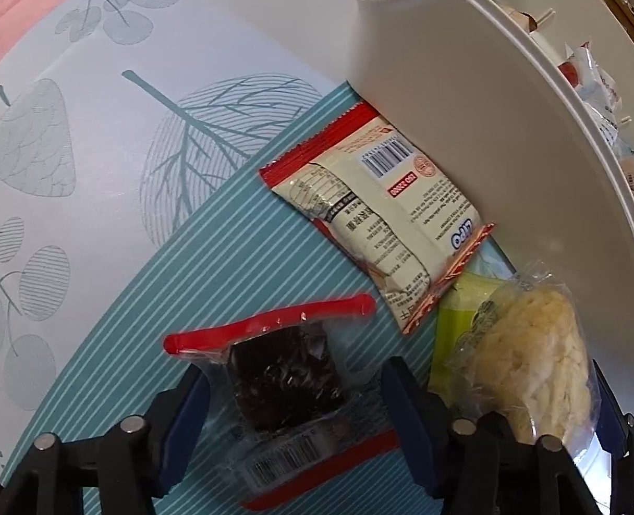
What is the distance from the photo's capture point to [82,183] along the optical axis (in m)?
0.114

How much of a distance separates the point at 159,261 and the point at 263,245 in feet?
0.142

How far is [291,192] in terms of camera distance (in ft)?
0.417

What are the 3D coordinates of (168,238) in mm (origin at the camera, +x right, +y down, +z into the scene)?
(-60, -9, 121)

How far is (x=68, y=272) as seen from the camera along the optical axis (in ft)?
0.363

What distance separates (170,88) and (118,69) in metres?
0.036

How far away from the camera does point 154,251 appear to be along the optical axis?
0.119 metres

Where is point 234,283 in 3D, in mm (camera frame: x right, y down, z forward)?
(-32, 10, 124)

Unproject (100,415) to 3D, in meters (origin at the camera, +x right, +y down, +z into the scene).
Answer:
(-0.095, 0.068, 0.106)

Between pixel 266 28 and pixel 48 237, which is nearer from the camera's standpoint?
pixel 48 237

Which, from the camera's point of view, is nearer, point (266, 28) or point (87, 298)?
point (87, 298)

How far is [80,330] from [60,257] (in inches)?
1.37

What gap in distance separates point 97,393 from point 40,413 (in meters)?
0.042

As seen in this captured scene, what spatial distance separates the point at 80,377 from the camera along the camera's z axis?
0.347ft

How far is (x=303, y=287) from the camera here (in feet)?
0.421

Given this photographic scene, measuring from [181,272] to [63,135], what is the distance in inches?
3.82

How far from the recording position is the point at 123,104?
0.397 feet

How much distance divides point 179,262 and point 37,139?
0.108 meters

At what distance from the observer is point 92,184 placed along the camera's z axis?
0.379 feet

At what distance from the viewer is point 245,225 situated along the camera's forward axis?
0.415 ft
